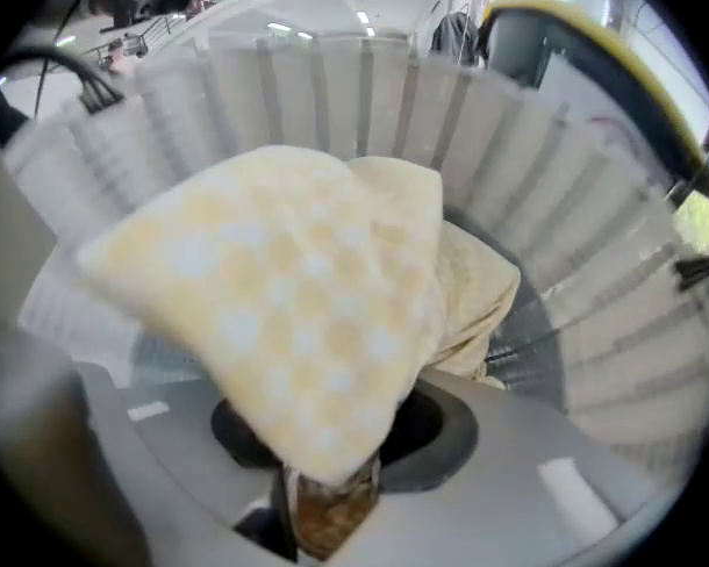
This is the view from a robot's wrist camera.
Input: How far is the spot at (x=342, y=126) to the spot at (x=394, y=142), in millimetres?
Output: roughly 53 millimetres
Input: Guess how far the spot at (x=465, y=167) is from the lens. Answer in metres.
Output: roughly 0.13 metres
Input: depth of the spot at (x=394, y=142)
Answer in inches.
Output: roughly 6 inches
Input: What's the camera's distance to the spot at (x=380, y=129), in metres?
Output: roughly 0.13 metres
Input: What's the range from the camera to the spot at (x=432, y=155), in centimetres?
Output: roughly 14 centimetres
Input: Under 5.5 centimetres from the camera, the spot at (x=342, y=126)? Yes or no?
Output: no
